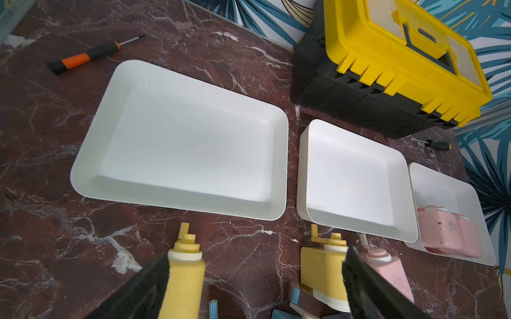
> If this photo were mirrored horizontally, which would appear on the left, the orange-and-black screwdriver near [83, 56] or the yellow sharpener near [185, 273]?
A. the yellow sharpener
B. the orange-and-black screwdriver
A
> To move the orange-and-black screwdriver near [83, 56] farther from the frame's centre, would a right or left pan of the camera help?
A. left
B. right
B
